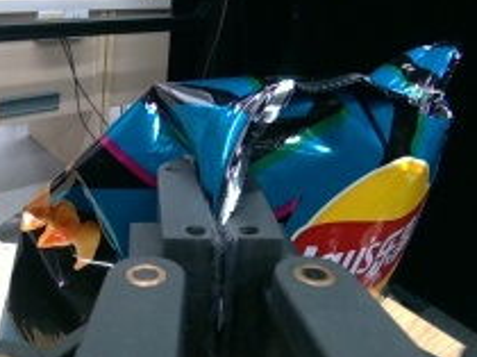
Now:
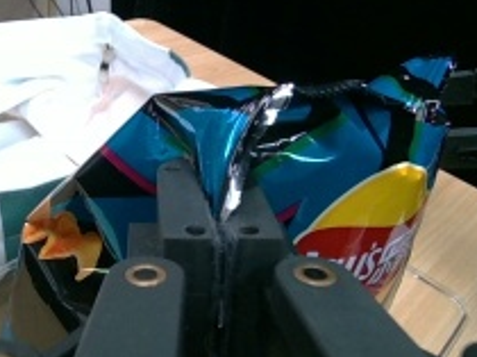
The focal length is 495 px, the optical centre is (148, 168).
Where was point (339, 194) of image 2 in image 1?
moved
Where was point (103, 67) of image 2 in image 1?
hidden
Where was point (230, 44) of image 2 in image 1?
hidden
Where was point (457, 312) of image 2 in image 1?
out of view
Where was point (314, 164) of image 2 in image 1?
moved
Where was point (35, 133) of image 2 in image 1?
out of view
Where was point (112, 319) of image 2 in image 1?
on the gripper
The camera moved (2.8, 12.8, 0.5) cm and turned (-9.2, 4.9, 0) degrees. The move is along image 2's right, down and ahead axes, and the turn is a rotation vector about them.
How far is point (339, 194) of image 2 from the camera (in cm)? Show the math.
Match in image 1: it moved, so can't triangulate
Depth by eye ≈ 12.6 cm
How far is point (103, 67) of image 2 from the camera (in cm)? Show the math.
Match in image 1: hidden, so can't triangulate
Depth by eye ≈ 42.3 cm
